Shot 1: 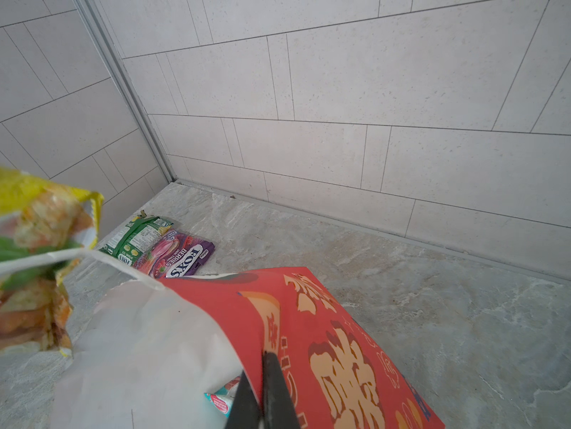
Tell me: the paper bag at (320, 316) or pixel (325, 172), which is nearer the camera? The paper bag at (320, 316)
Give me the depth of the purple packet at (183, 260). 50.8 cm
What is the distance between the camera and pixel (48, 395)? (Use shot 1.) 34.9 cm
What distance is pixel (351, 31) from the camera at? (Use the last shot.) 36.9 cm
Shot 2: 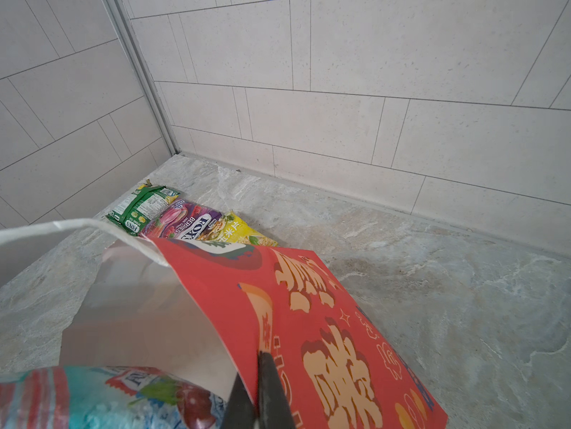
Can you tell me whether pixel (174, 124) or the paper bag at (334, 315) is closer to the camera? The paper bag at (334, 315)
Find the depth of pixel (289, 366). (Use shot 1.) 11.0 cm
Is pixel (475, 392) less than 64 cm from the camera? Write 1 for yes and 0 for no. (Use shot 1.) 1
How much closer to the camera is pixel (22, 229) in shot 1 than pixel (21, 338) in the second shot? 26.6 cm
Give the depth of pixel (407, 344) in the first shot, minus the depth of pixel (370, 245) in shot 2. -11.6 cm
